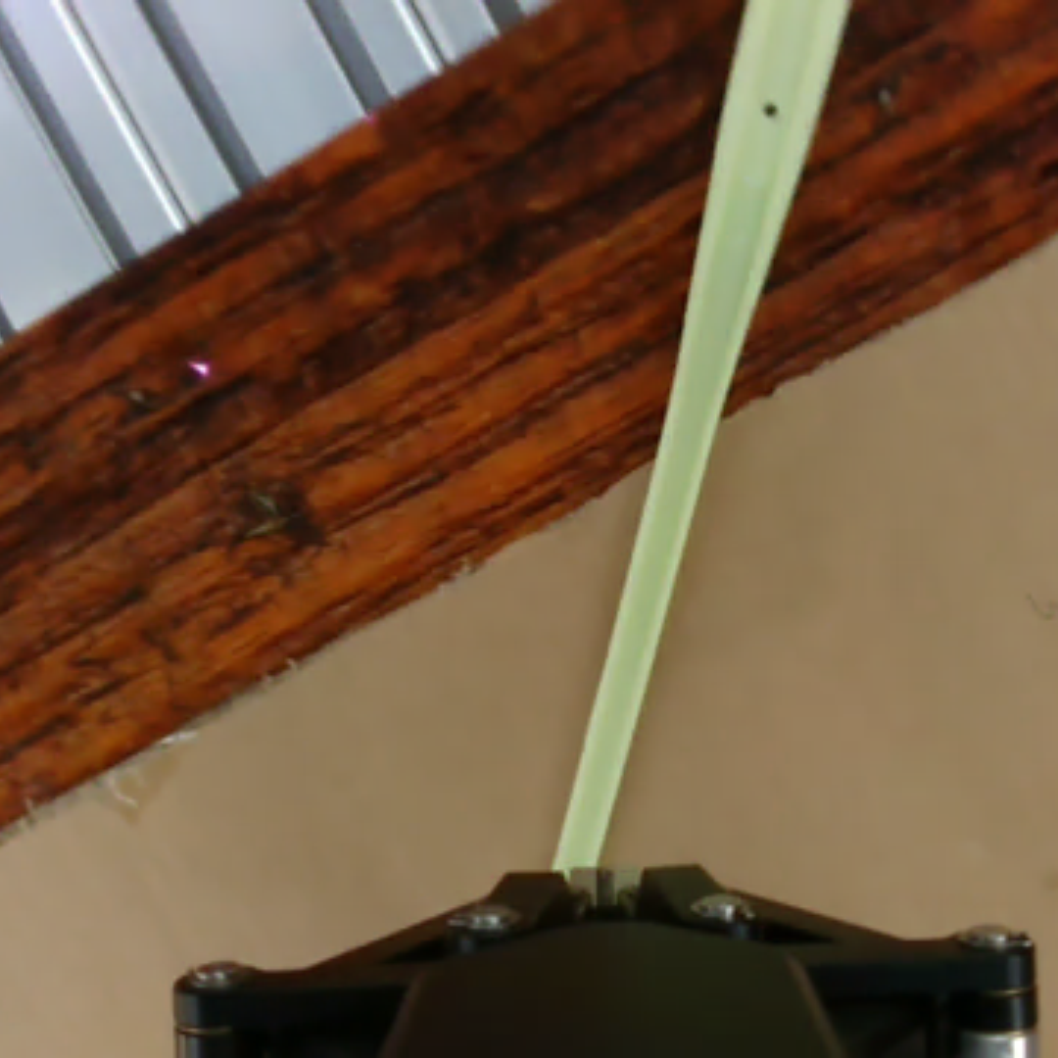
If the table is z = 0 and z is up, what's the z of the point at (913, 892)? Approximately 0.000 metres.
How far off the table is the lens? Approximately 0.349 metres.
